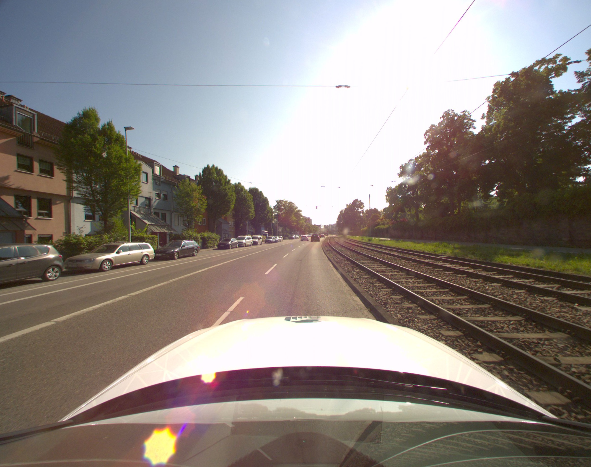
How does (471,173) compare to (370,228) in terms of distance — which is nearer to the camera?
(471,173)

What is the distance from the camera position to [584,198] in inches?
473

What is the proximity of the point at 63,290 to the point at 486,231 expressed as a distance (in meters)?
27.3

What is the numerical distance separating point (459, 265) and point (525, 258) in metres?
2.27

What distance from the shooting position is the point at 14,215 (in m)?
12.8

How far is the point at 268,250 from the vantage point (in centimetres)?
2114

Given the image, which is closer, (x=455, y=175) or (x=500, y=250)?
(x=500, y=250)

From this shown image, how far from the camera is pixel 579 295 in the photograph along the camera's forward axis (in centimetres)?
505

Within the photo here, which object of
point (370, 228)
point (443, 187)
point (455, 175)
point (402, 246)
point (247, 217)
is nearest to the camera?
point (402, 246)

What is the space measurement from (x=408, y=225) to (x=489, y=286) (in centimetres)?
3264

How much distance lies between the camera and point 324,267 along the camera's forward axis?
10.1m

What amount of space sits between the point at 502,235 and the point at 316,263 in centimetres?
1684

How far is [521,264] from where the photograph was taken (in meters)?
8.23

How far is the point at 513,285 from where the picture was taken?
580cm

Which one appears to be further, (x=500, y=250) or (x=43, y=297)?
(x=500, y=250)

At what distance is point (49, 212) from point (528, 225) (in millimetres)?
35013

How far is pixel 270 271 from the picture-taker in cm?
920

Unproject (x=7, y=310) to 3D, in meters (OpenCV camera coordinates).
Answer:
(-6.75, 1.77, 5.11)

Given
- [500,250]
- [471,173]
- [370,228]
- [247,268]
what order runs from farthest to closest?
[370,228] > [471,173] > [500,250] > [247,268]

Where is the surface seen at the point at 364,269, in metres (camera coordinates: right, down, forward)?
(2.65, 1.50, 9.06)

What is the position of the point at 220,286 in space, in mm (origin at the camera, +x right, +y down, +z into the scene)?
(-2371, 1592, 6591)

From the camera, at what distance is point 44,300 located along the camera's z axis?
231 inches

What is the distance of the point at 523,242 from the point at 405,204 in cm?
2494
